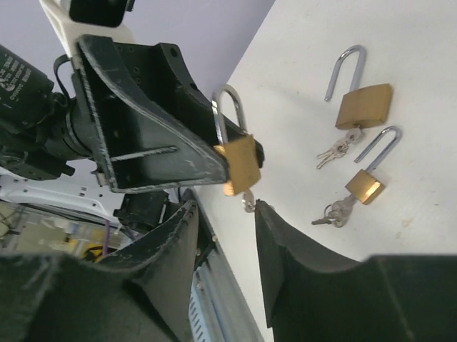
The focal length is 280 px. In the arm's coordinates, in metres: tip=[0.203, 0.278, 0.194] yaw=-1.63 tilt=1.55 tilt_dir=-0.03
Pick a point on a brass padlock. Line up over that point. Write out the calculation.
Brass padlock: at (238, 151)
Going straight down, the gripper lands at: (397, 271)
Gap right in the picture: about 0.008 m (measured in the arm's xy plane; from this camera angle, the point appears left of the landing spot)
Gap up in the picture: about 0.034 m
Picture right, in the arm's axes = (cos(yaw), sin(yaw)) = (cos(-1.63), sin(-1.63)) = (-0.059, -0.998)
Picture up, in the arm's axes = (-sin(yaw), cos(yaw)) = (0.998, -0.059)
Move = gap right * picture right + gap up * picture up = 0.008 * (-0.059, -0.998) + 0.034 * (0.998, -0.059) = (0.033, -0.010) m
Goal = tip + move = (0.203, 0.278) + (0.033, -0.010) = (0.236, 0.268) m
Length of the move = sqrt(0.033^2 + (-0.010)^2) = 0.034 m
Lined up already (within 0.02 m)? 0.034 >= 0.02, so no
